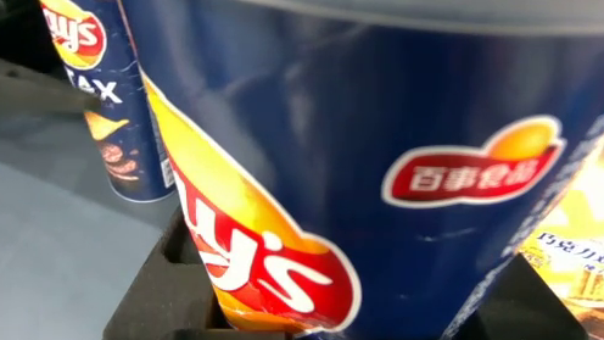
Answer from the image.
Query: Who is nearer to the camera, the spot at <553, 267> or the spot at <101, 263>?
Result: spot at <553, 267>
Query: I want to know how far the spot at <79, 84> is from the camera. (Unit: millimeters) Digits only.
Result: 252
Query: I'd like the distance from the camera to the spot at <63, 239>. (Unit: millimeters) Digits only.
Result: 318
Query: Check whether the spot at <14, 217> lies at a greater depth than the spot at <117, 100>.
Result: Yes
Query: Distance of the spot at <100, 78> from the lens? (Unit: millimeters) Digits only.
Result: 249
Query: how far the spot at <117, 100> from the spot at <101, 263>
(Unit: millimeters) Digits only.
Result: 132
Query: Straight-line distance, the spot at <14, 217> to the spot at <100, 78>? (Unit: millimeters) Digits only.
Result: 168
